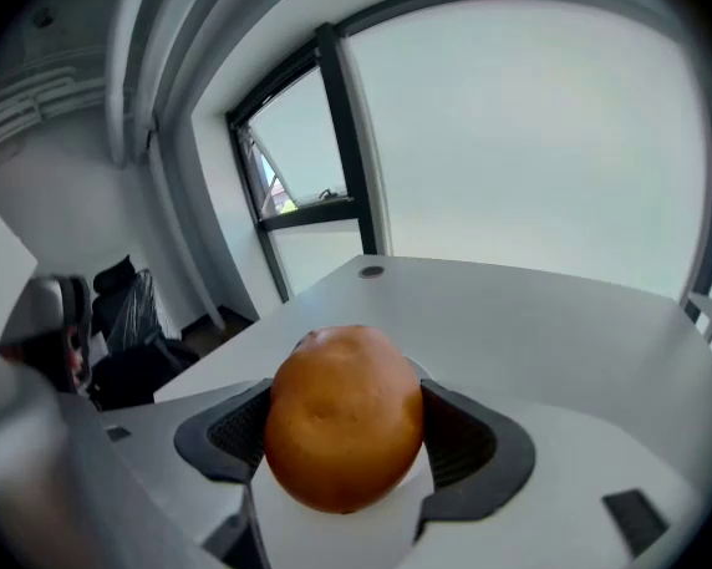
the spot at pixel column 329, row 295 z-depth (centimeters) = 39.6
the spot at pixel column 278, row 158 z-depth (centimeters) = 113.8
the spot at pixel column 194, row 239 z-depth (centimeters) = 143.2
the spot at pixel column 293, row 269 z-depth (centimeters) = 144.4
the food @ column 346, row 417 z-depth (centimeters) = 5.5
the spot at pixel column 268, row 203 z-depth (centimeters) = 129.4
